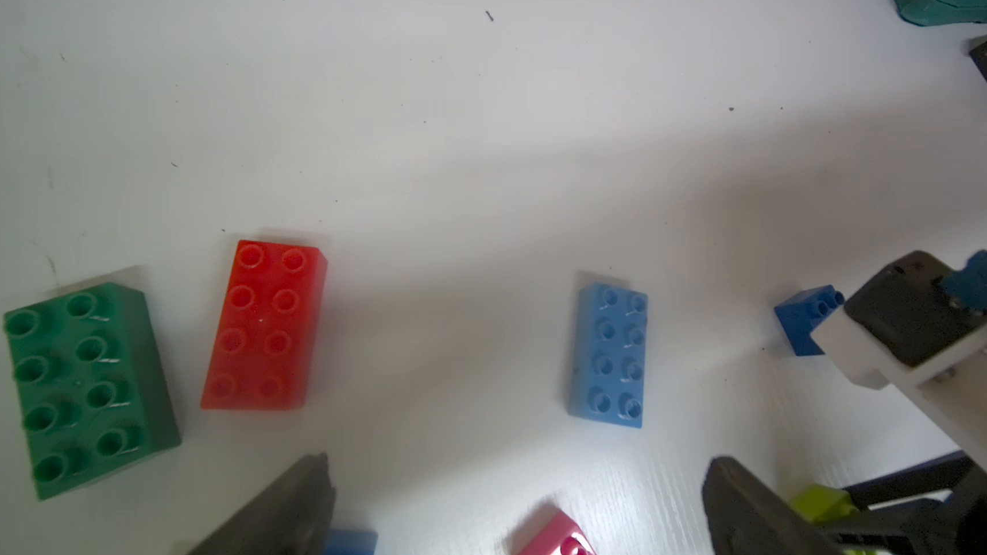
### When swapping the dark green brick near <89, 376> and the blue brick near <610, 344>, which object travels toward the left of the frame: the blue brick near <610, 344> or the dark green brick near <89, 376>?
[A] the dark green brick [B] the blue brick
[B]

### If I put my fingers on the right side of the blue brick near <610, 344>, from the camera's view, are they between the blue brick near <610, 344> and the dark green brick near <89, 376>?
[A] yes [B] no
[B]

